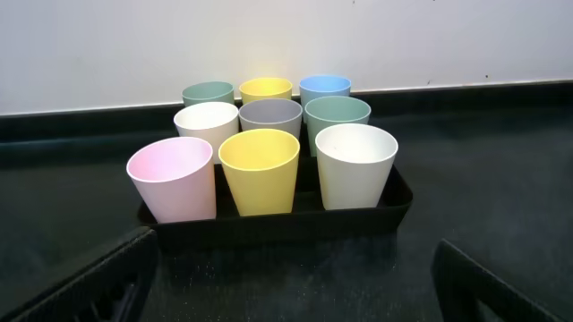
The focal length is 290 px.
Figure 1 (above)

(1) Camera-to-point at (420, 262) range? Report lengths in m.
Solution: 0.257 m.
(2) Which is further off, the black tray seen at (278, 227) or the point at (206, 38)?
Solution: The point at (206, 38).
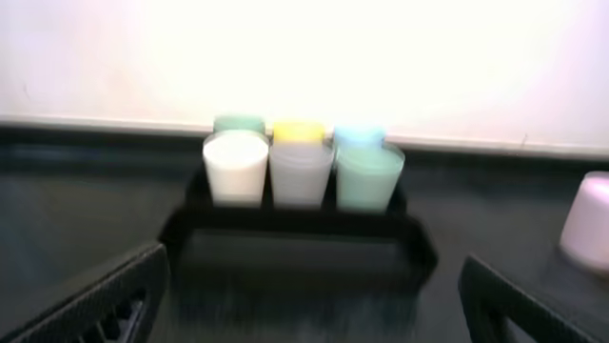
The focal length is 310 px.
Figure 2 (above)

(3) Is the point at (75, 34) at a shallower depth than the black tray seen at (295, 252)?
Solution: No.
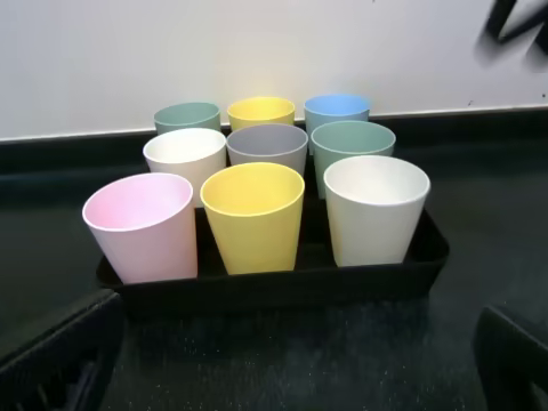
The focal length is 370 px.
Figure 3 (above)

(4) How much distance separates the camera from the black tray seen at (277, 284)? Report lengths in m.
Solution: 0.262 m.
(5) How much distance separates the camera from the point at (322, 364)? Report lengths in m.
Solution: 0.241 m.
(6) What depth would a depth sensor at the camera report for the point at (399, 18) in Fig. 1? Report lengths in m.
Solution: 0.434 m.
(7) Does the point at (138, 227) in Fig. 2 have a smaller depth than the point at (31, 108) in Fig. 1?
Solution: Yes.
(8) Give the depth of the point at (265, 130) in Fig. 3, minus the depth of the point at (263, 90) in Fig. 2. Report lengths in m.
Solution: -0.113 m.
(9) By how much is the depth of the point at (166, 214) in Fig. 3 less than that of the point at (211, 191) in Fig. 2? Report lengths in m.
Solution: 0.071 m.
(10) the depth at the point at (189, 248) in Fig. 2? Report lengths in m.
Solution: 0.333 m.
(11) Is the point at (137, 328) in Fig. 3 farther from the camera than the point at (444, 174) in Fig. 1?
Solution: No.
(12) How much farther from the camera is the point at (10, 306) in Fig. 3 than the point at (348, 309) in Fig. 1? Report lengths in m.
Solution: 0.075 m.
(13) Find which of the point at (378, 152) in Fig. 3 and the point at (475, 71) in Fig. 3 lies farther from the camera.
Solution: The point at (475, 71) in Fig. 3.
